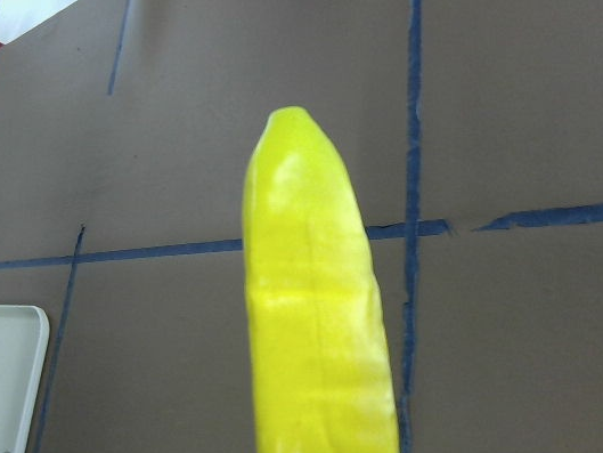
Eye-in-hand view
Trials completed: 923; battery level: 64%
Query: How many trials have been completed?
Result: 923 trials have been completed.
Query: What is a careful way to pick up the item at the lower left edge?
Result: Grip its rim and keep it level.
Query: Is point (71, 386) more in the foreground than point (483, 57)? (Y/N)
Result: N
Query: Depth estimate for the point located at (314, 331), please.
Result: around 118 millimeters
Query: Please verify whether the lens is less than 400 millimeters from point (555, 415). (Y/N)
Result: Y
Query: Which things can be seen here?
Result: A long yellow object, strips of blue tape, a brown surface and part of a white tray-like item.
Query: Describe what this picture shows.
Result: A long, shiny yellow object with a tapered tip reaches up from the bottom of the view, over a brown surface marked with strips of blue tape.
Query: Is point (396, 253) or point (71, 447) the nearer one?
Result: point (396, 253)
